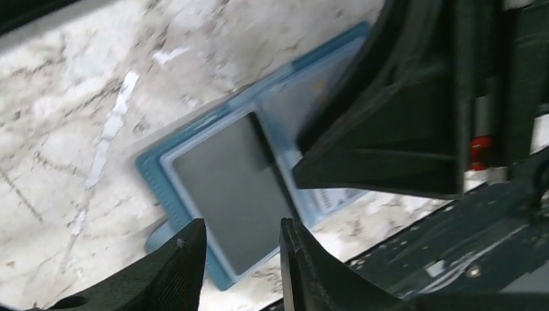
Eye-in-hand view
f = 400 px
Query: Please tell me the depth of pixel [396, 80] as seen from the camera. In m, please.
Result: Approximately 0.152 m.
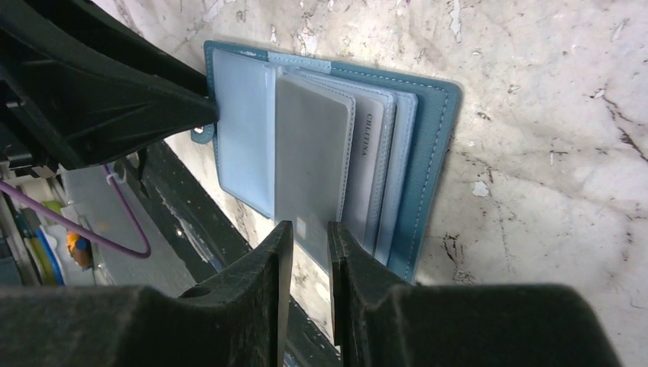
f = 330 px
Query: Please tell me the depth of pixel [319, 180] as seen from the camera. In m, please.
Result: Approximately 0.160 m.
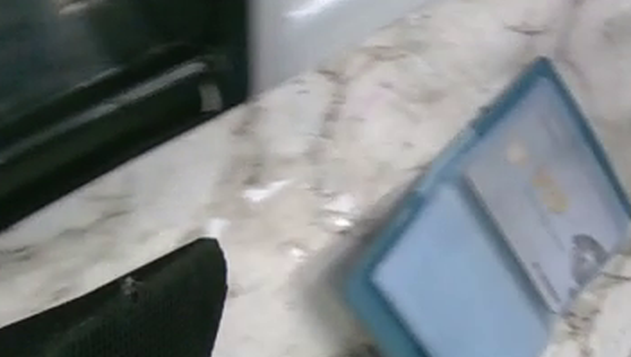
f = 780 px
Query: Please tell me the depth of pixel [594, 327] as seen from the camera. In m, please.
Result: Approximately 0.377 m.
